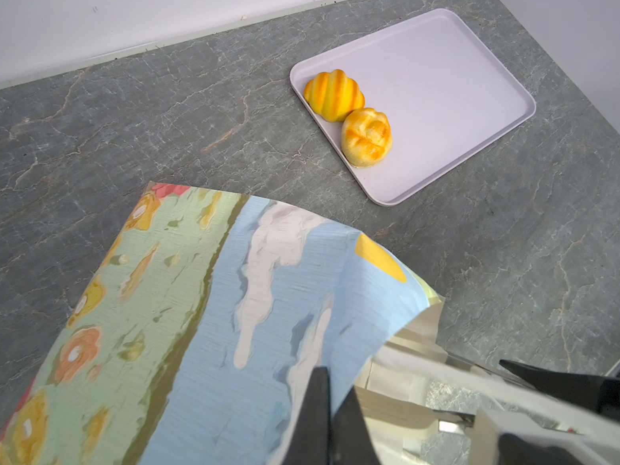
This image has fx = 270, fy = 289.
Estimate the real-world distance between the spot at pixel [423, 120] and the spot at pixel [610, 173]. Answer in cm. Roughly is fine.
35cm.
I'd like the distance from the camera to the spot at pixel [466, 439]. Answer in cm. Roughly is fine.
30cm.
depth of the spot at pixel [569, 132]
Answer in cm. Roughly is fine.
46cm.
Could you figure out which of the spot at pixel [132, 132] and the spot at pixel [431, 31] is farther away?
The spot at pixel [431, 31].
Estimate the distance that separates the spot at pixel [466, 439] and the spot at pixel [569, 132]. Answer in cm. Roughly is fine.
52cm.
Guess how far the spot at pixel [610, 173] is from the lens. Answer in cm. Roughly is fine.
44cm.
Please verify whether the lens is less than 20cm from the spot at pixel [423, 120].
Nope.
